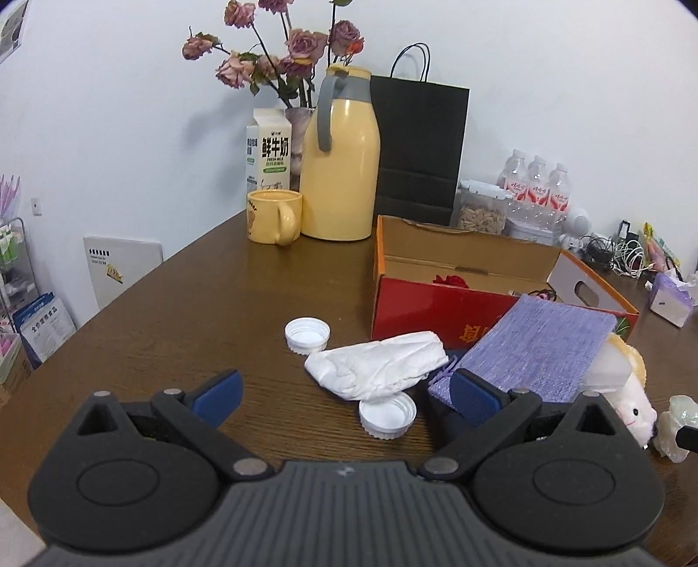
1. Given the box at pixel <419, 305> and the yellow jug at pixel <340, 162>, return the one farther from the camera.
the yellow jug
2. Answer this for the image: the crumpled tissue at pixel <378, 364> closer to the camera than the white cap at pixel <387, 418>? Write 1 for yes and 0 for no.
0
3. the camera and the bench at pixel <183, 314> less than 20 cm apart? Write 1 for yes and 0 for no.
0
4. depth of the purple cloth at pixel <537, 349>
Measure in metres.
approx. 0.202 m
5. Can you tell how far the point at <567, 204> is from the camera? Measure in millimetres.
approx. 693 mm
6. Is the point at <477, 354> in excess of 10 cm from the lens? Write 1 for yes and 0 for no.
1
